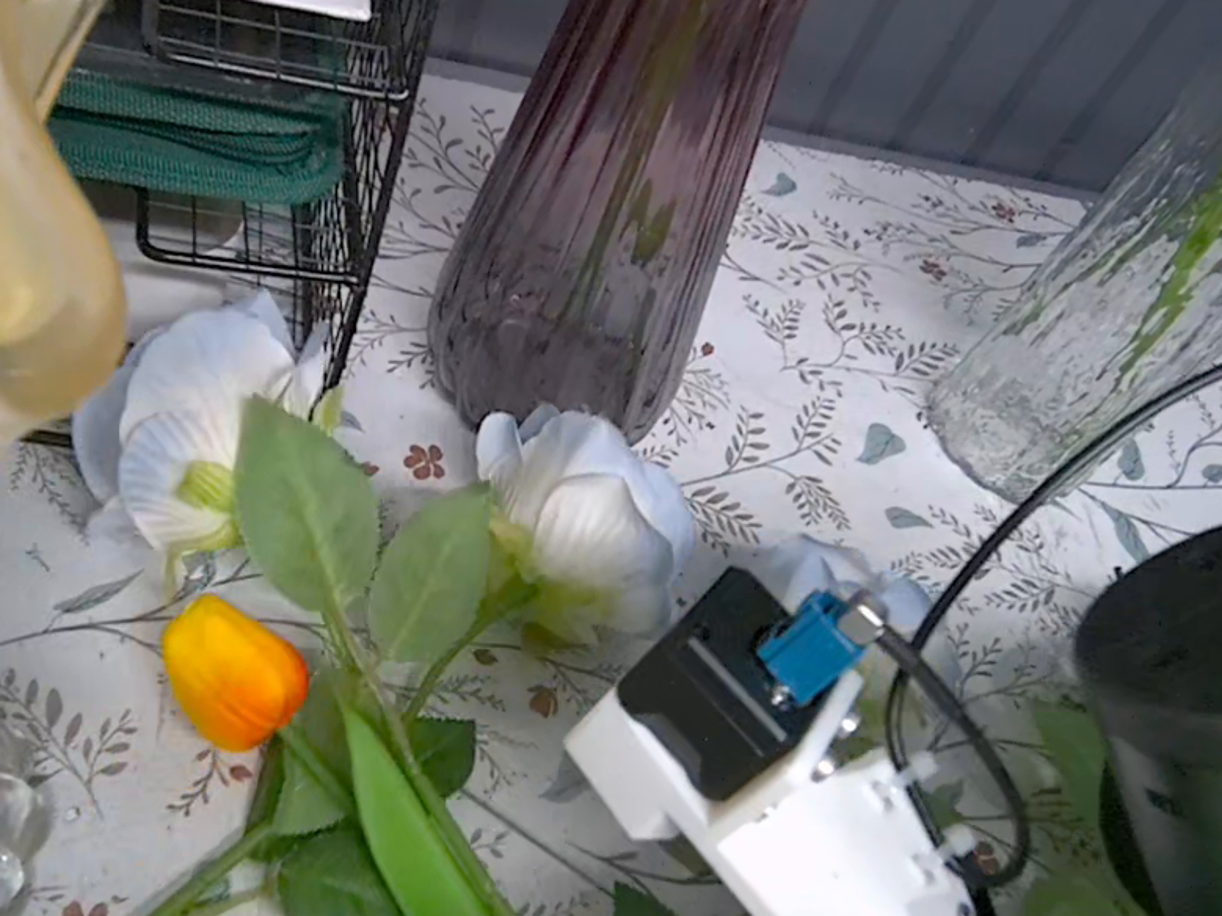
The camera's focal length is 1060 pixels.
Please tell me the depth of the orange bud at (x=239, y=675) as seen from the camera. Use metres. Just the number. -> 0.30
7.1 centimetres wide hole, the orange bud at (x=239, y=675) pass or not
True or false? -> True.
